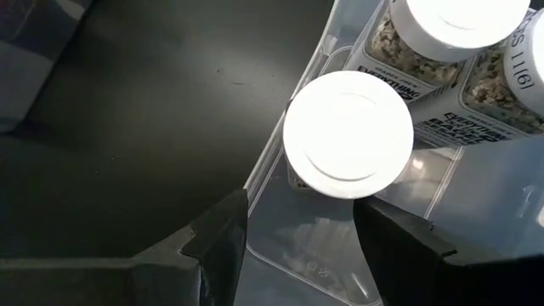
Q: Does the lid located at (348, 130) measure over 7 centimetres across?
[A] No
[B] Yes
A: A
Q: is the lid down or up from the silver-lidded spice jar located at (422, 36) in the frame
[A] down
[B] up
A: A
